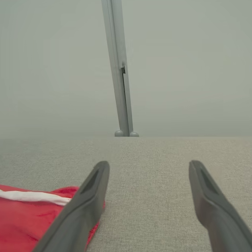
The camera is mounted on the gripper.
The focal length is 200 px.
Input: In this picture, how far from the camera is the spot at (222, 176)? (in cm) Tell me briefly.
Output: The range from the camera to the spot at (222, 176) is 31.9 cm.
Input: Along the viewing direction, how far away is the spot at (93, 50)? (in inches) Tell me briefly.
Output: In this image, the depth of the spot at (93, 50) is roughly 29.0 in.
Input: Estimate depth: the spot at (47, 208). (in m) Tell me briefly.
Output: From where the picture was taken, the spot at (47, 208) is about 0.250 m away.
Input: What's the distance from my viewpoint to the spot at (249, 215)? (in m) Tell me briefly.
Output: From the viewpoint of this photo, the spot at (249, 215) is 0.243 m away.
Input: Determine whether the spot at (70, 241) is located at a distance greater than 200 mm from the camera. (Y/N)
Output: N
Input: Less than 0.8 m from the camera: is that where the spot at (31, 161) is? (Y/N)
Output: Y
